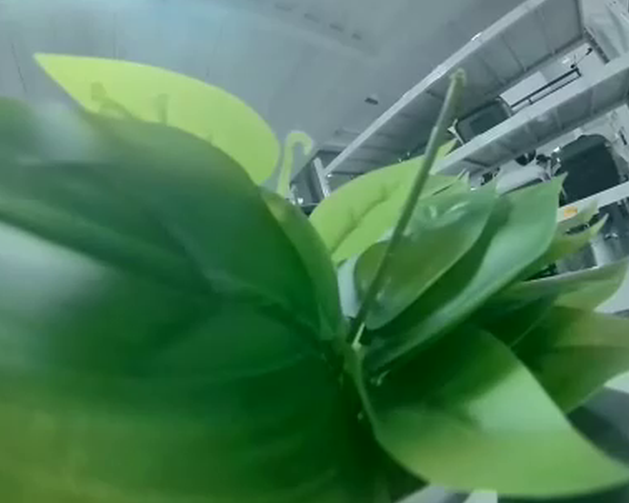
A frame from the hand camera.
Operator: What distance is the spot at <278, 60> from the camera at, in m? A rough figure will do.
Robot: The depth is 1.78 m.
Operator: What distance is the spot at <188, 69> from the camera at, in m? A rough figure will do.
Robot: The depth is 1.61 m.
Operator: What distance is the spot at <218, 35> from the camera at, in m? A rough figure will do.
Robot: The depth is 1.41 m.
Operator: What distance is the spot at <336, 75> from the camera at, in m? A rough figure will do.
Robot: The depth is 2.05 m.
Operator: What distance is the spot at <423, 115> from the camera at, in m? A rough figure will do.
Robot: The depth is 1.36 m.
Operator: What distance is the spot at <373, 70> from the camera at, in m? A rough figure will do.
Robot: The depth is 2.00 m.
